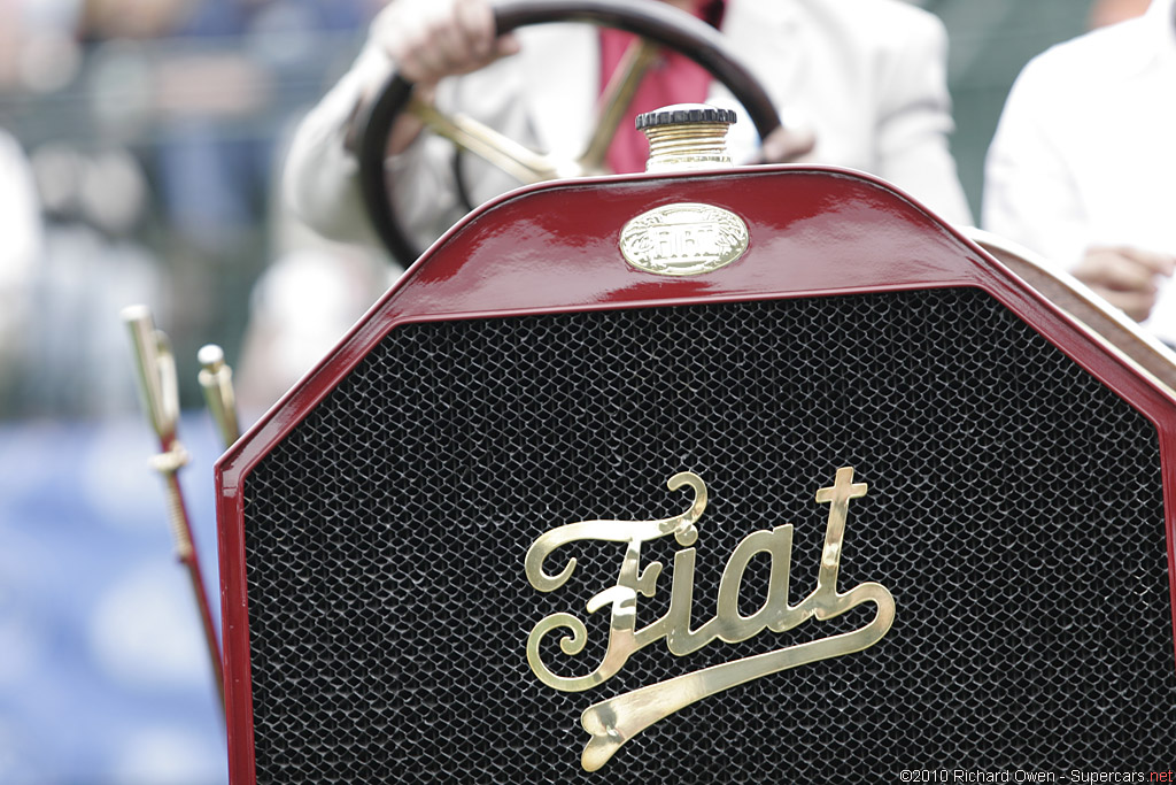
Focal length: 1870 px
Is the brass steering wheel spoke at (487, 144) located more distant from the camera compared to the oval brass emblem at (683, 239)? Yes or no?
Yes
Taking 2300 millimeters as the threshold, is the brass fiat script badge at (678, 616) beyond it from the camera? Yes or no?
No
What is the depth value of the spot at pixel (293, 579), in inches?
51.6 inches
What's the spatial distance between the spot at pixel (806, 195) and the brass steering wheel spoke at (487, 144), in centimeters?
45.9 centimeters
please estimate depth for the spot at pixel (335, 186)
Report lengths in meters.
1.759 meters
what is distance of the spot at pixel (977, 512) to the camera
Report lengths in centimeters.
127.4 centimeters
